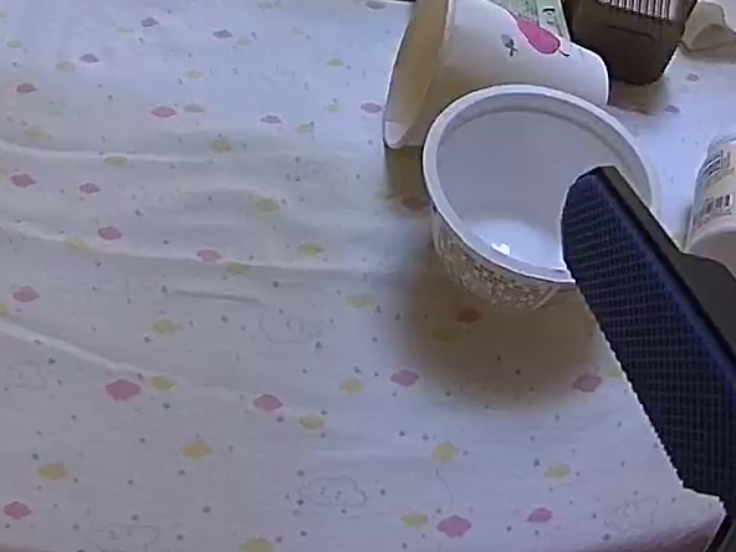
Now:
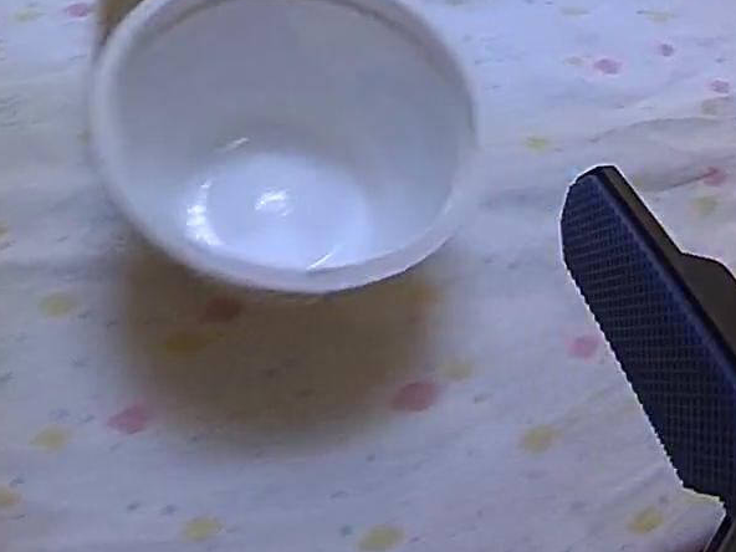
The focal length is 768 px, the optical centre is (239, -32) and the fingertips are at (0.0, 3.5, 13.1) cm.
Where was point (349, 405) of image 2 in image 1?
[546, 383]
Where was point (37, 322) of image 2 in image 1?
[344, 311]
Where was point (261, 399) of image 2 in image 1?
[491, 373]
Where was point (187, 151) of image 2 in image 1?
[457, 209]
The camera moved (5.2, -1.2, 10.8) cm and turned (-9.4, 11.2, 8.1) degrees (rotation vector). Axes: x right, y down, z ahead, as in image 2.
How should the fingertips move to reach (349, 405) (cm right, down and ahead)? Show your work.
In image 1: (546, 383)
Lens distortion: too large to triangulate
Depth by eye ~ 16.6 cm
Right of the camera ~ 2.7 cm
Down from the camera ~ 10.8 cm
Offset = (right, down, depth) - fingertips = (2.7, 10.8, 16.6) - (0.0, 3.5, 13.1) = (2.7, 7.3, 3.5) cm
Between the fingers? no
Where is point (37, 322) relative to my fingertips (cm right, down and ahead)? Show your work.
In image 1: (344, 311)
Lens distortion: too large to triangulate
Depth by eye ~ 18.0 cm
Right of the camera ~ -5.3 cm
Down from the camera ~ 9.2 cm
Offset = (right, down, depth) - fingertips = (-5.3, 9.2, 18.0) - (0.0, 3.5, 13.1) = (-5.3, 5.7, 4.9) cm
Between the fingers? no
